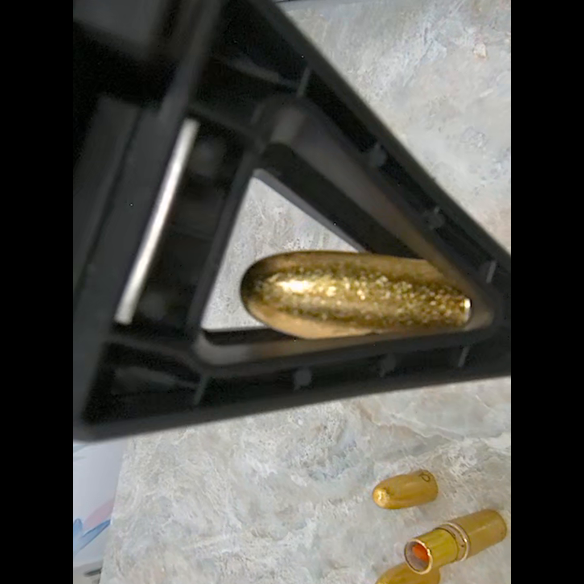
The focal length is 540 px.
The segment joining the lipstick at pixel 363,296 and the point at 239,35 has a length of 50 mm.
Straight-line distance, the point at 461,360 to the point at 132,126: 63 mm.
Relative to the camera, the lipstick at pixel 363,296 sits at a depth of 103 mm.
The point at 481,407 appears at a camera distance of 302 mm.
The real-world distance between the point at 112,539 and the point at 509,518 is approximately 522 mm.
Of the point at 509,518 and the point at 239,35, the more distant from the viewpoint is the point at 509,518.
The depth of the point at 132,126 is 67 mm.
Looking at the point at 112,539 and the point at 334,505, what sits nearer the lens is the point at 334,505.
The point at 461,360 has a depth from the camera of 95 mm.
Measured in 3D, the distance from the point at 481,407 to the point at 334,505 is 141 mm.
